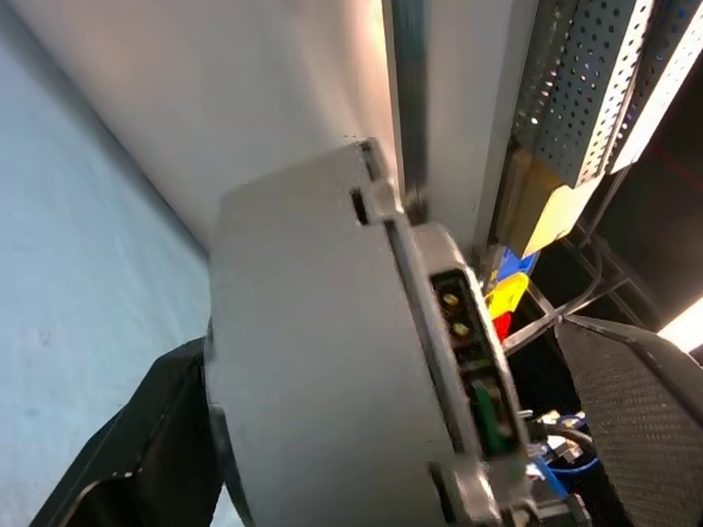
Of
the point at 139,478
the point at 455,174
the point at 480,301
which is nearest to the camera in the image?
the point at 139,478

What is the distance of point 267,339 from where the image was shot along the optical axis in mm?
70

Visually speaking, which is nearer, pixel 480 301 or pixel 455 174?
pixel 480 301

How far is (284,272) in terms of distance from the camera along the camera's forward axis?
7.6 centimetres

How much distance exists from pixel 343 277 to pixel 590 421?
60 mm

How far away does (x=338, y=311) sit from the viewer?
0.071m

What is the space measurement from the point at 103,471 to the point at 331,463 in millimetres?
30

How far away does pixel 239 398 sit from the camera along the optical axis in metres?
0.068

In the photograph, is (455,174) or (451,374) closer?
(451,374)

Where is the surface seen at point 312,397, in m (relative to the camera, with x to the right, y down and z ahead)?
(-0.006, 0.019, 0.067)

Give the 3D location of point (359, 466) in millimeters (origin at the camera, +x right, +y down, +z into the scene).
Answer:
(1, 29, 65)

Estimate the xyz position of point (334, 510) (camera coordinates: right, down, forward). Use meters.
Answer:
(-0.002, 0.035, 0.065)

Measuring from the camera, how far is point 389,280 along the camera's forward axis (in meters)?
0.073

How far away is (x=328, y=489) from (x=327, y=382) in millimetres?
15

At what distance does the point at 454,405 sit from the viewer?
0.215ft

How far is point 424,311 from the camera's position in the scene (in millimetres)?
70

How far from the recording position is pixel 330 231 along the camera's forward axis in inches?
3.11

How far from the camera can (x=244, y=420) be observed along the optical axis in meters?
0.068

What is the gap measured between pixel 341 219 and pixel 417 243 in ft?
0.049

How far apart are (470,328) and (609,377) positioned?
0.027m

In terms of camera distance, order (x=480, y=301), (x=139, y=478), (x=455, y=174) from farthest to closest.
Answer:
(x=455, y=174) → (x=480, y=301) → (x=139, y=478)

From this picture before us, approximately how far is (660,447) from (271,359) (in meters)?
0.060
